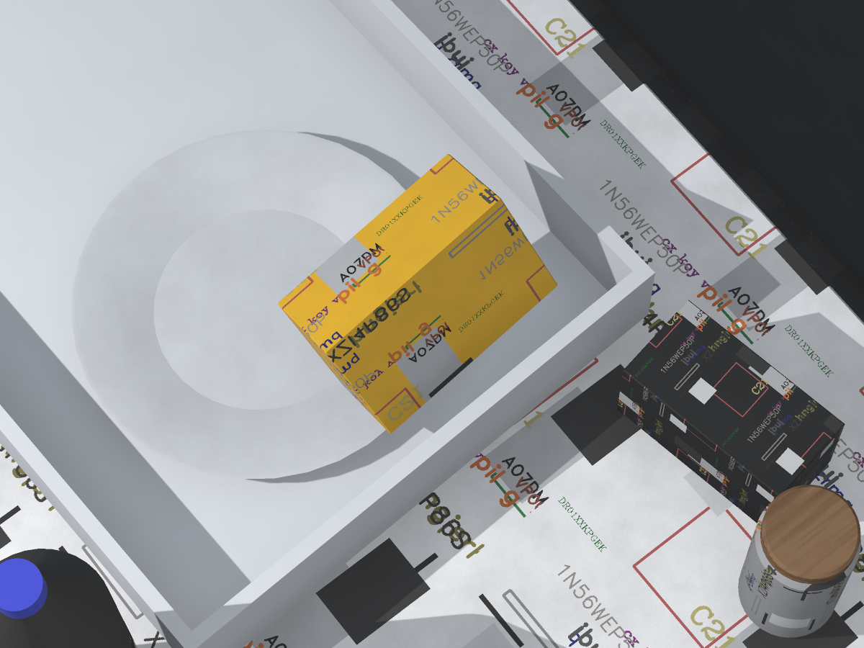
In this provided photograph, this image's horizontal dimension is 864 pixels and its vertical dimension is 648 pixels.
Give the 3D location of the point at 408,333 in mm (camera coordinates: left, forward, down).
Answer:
(15, 1691, 6)

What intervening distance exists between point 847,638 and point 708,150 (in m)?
1.14

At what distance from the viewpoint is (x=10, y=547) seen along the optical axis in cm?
174.6

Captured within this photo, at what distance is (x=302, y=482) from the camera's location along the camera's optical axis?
5.761 feet

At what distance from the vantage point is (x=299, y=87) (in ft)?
6.12

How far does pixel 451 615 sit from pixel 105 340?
0.31m

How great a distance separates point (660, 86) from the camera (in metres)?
2.81

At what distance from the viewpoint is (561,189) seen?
1.75 meters

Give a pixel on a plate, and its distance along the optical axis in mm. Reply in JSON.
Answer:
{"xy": [214, 297], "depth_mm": 1803}

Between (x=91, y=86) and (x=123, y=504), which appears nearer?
(x=123, y=504)

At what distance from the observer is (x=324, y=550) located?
66.04 inches

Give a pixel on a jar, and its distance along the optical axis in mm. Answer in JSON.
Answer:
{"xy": [799, 561], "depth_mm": 1588}

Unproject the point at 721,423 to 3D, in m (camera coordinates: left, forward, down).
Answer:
(-0.189, 1.687, 0.065)

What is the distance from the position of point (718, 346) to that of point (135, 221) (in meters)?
0.42

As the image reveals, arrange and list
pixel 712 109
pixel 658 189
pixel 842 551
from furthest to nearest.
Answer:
pixel 712 109
pixel 658 189
pixel 842 551

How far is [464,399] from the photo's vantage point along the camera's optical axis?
5.826 ft

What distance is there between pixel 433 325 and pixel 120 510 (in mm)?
251

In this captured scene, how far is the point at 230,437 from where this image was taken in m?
1.76

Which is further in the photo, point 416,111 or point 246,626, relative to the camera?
point 416,111
